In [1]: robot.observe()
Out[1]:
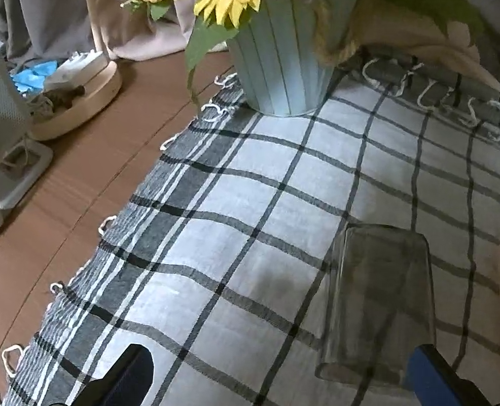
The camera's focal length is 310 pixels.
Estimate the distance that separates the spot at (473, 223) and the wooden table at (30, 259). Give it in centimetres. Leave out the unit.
43.7

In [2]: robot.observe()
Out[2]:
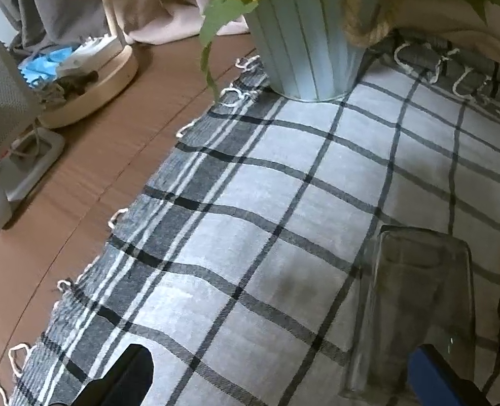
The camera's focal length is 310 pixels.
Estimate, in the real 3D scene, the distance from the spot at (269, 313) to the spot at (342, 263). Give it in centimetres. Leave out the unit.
5.9

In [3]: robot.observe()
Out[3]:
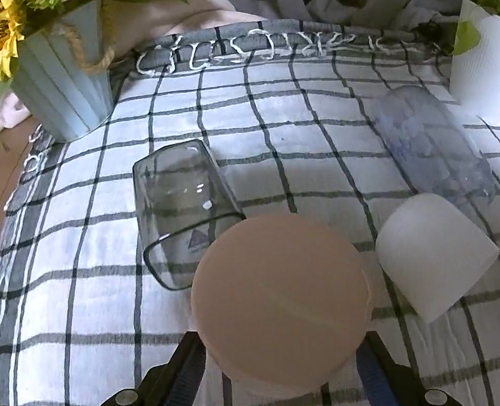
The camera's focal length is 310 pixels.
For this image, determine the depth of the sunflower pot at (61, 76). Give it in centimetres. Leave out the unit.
27.6

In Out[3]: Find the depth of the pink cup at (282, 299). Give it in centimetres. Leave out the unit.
8.3

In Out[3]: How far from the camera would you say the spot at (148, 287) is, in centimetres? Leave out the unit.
21.1

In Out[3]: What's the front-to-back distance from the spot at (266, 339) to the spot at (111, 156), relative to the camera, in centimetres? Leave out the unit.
23.7

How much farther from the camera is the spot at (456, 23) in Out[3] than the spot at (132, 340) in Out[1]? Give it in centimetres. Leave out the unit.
18.7

